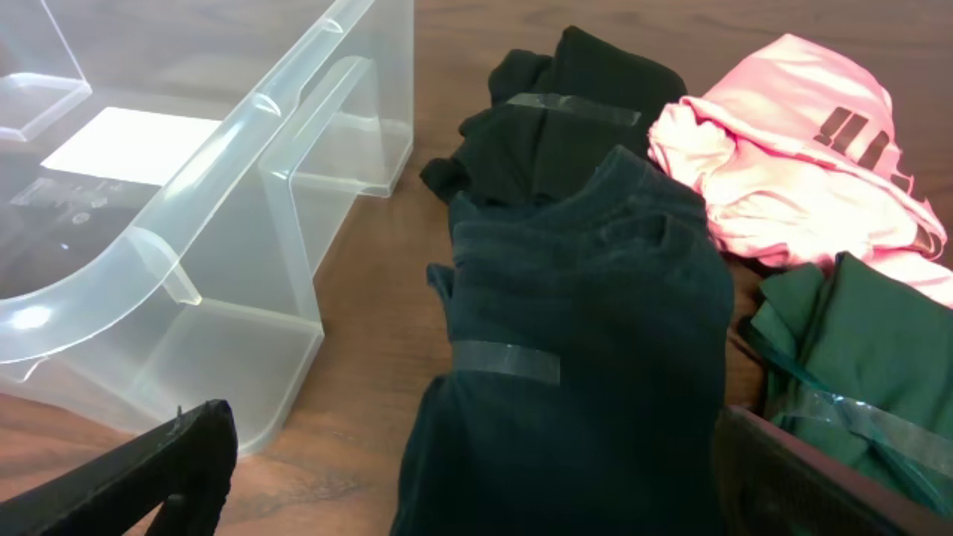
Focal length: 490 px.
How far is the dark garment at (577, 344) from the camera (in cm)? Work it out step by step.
Physical size ≈ 12.0 cm
Edge pixels: (450, 337), (722, 352)
Size in the image = sqrt((722 - 450)^2 + (352 - 337)^2) = 272 px
Distance = focal length * physical size / size in the image = 490 * 12.0 / 272 = 21.6 cm
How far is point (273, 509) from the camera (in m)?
0.196
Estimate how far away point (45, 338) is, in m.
0.097
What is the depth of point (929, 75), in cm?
40.6
